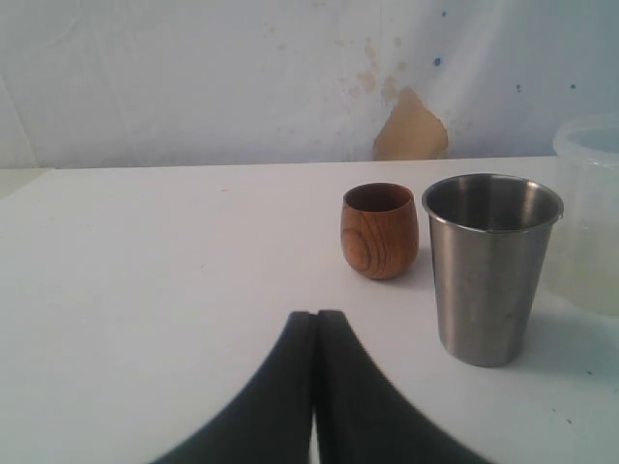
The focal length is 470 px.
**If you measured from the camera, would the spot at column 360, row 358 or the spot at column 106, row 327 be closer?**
spot at column 360, row 358

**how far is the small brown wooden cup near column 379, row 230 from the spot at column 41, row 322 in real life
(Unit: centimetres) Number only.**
31

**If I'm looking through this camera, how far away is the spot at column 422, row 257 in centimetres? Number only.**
47

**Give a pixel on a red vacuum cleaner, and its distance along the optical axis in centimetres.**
Not in the image.

